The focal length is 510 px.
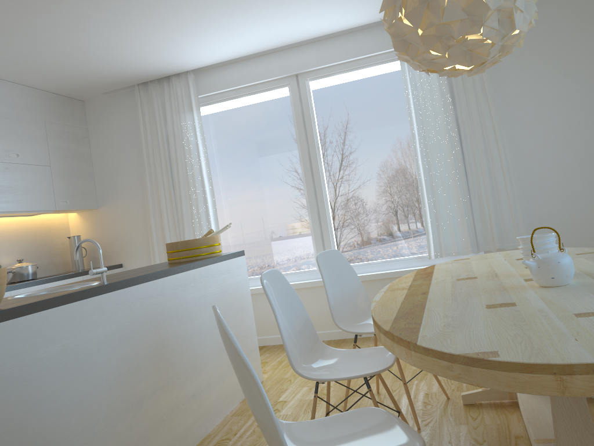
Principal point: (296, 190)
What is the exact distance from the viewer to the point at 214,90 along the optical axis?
5.00 metres

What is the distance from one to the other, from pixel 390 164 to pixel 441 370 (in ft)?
11.3

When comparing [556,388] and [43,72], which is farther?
[43,72]

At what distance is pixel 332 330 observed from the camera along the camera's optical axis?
4.63 m

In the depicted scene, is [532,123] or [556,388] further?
[532,123]

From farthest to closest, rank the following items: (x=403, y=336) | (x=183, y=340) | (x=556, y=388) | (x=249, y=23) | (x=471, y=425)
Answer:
(x=249, y=23)
(x=183, y=340)
(x=471, y=425)
(x=403, y=336)
(x=556, y=388)

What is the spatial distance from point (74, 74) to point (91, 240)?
9.09 feet

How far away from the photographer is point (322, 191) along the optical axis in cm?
474

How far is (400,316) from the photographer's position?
171 cm

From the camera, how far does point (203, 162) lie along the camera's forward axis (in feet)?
16.3

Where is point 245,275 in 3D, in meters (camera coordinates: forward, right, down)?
(3.72, -0.38, 0.62)

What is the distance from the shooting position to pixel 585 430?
4.67 ft

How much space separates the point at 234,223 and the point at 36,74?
219cm

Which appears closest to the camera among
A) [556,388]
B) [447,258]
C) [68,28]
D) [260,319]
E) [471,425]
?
[556,388]

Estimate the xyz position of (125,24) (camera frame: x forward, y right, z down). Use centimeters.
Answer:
(373, -125, -121)

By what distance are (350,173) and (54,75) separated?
2775 mm

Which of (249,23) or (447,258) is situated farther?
(447,258)

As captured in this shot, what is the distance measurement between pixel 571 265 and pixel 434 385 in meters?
1.57

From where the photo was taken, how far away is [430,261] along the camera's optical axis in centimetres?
445

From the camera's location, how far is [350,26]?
14.7 feet

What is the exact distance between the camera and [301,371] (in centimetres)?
205

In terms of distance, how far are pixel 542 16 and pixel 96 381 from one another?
4.12 m

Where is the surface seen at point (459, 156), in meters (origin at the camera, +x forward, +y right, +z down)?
(4.24, 1.34, -0.28)
